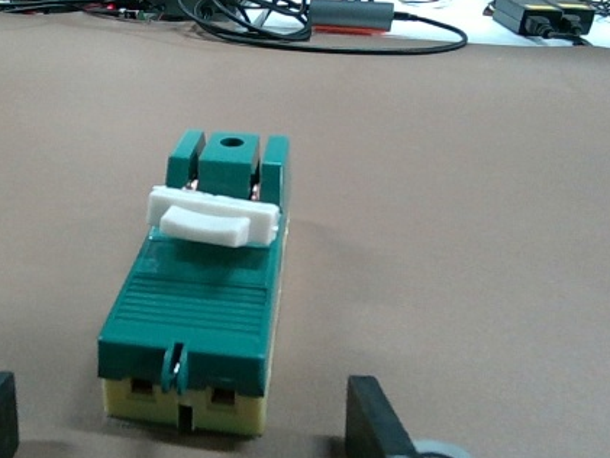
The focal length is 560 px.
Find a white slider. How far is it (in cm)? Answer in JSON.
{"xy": [191, 216], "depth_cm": 16.0}
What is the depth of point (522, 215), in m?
0.26
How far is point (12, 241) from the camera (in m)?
0.23
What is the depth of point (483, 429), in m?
0.15
